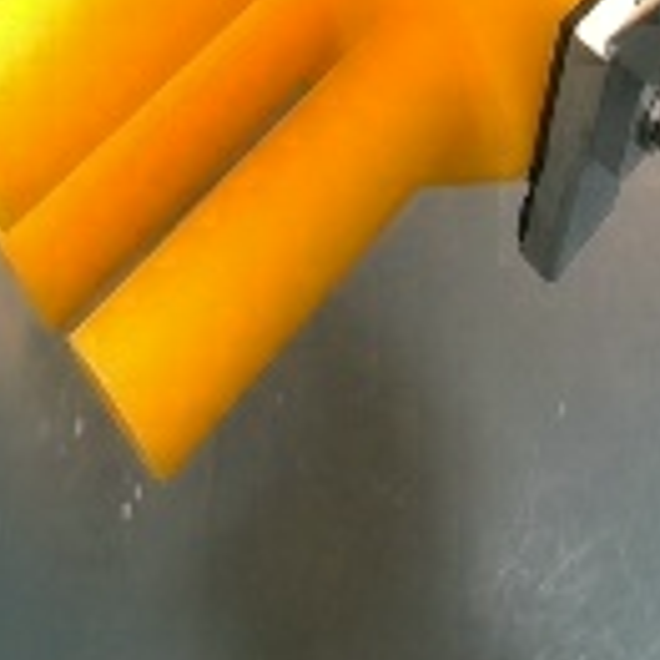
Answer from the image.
How far back from the lens is point column 526, row 234? (Unit: mm)
136 mm
Point column 289, row 591 nearer to the lens than point column 193, row 199? Answer yes or no.
no
Depth to point column 219, row 602, please. (Unit: mm)
212 mm
